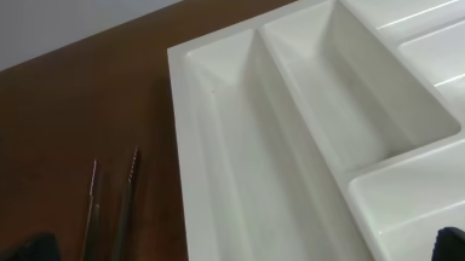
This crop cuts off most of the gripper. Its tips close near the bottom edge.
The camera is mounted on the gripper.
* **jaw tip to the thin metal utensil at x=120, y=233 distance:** 236 mm
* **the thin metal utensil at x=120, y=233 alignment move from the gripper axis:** 98 mm to the left, 144 mm down
